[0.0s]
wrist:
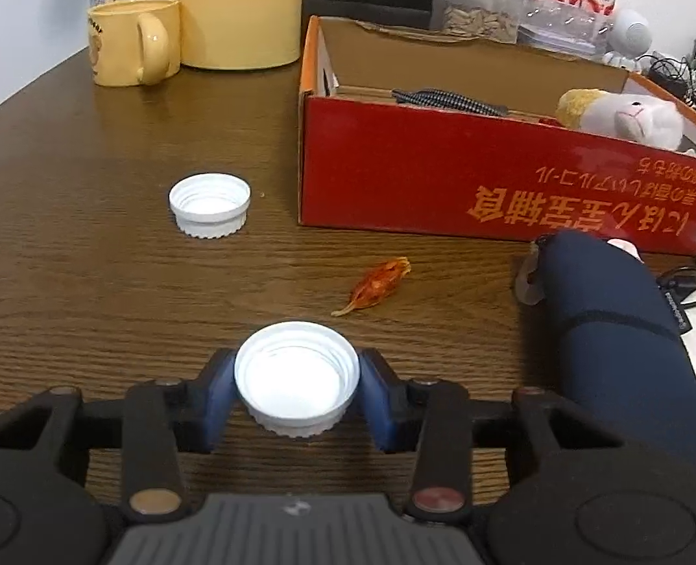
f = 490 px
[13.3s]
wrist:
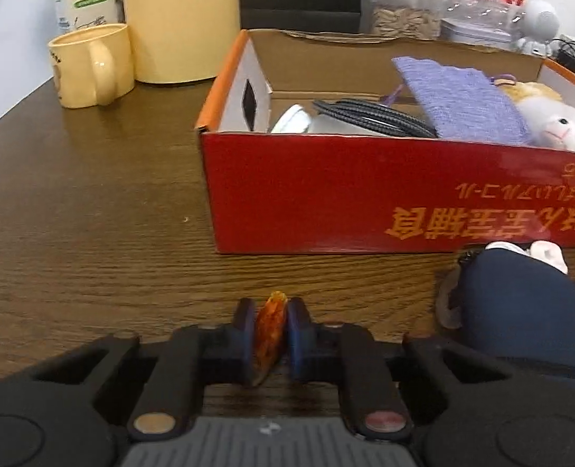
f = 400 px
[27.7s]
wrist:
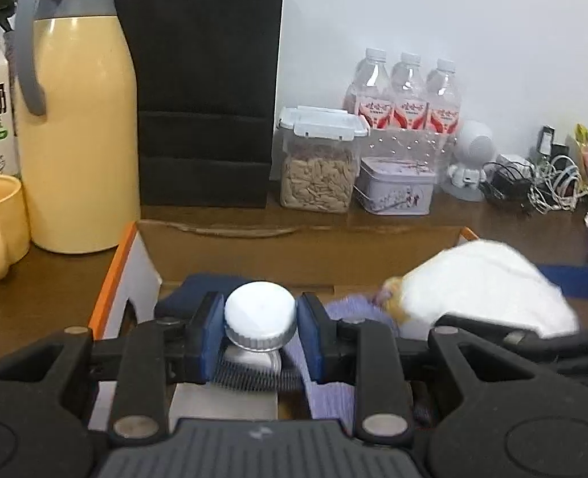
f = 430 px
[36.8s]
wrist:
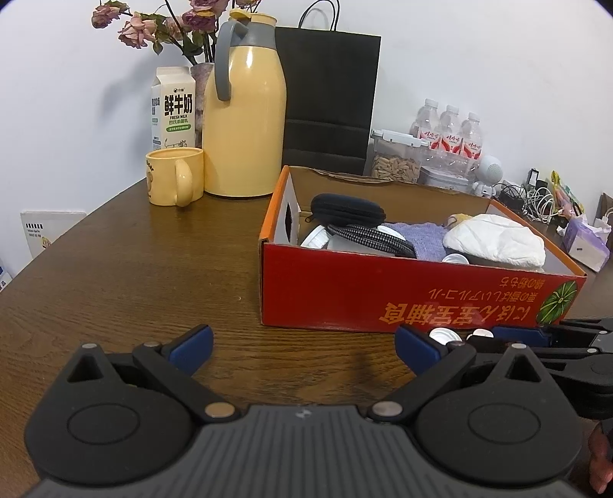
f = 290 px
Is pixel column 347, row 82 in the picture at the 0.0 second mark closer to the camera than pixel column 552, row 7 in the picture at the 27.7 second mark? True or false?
True
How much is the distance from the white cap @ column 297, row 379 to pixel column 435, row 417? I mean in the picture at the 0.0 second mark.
68 millimetres
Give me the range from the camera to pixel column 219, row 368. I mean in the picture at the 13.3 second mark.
99 millimetres
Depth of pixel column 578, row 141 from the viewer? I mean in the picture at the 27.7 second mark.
736 millimetres
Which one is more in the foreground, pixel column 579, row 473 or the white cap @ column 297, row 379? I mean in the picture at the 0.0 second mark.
Pixel column 579, row 473
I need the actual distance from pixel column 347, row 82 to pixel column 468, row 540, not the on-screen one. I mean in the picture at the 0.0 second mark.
417 millimetres
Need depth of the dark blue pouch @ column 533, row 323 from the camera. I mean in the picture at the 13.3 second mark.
129 millimetres
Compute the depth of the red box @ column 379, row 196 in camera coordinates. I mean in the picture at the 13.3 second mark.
177 millimetres
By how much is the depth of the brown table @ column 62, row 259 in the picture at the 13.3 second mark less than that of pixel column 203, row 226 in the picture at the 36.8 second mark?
149 millimetres
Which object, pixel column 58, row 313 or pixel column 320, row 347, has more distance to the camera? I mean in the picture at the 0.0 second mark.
Pixel column 58, row 313
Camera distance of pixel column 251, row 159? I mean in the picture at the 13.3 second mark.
164 millimetres
